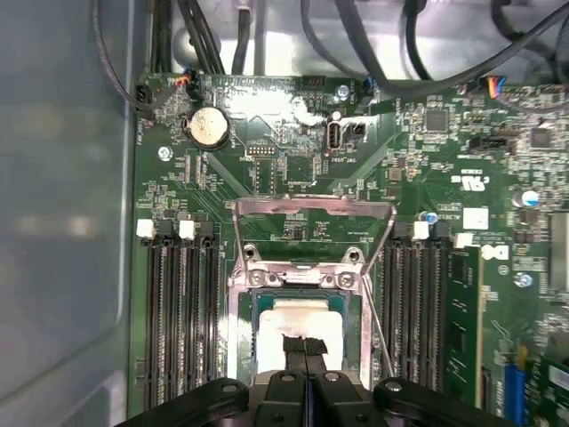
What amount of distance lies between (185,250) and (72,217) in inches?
2.34

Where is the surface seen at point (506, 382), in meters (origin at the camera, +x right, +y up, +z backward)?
(0.121, -0.089, -0.189)

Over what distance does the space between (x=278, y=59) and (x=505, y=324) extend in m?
0.20

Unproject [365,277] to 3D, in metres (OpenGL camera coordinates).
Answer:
(0.044, -0.031, -0.189)

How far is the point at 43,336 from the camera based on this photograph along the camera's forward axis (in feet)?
0.40

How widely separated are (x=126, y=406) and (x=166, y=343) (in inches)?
1.63

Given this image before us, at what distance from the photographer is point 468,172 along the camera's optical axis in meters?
0.19

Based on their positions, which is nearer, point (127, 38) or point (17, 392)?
point (17, 392)

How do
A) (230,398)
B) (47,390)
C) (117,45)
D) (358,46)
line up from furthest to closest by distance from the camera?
(117,45), (358,46), (47,390), (230,398)

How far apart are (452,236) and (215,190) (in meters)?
0.13

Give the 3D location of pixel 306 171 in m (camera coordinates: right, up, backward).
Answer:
(0.013, 0.026, -0.192)

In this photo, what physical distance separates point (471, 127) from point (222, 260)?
0.508ft

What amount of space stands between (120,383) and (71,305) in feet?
0.22

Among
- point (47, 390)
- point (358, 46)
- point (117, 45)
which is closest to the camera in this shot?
point (47, 390)

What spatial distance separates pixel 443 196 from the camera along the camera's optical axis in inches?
7.58

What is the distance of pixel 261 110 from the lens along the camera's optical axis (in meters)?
0.19

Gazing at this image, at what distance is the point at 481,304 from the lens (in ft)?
0.52

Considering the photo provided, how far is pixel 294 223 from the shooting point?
0.627 ft

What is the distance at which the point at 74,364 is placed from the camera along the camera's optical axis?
0.14 metres

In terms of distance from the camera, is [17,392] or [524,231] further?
[524,231]

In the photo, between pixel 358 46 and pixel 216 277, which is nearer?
pixel 358 46

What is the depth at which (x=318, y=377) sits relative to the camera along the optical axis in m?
0.11

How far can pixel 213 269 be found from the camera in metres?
0.19
